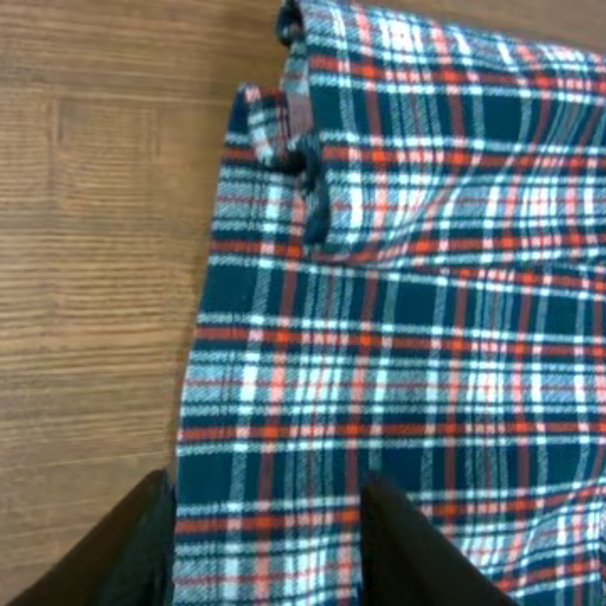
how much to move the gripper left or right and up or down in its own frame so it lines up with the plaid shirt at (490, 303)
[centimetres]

Move 10.2 centimetres right and 4.0 centimetres down.

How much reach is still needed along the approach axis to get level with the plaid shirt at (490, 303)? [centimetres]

Approximately 16.0 centimetres.

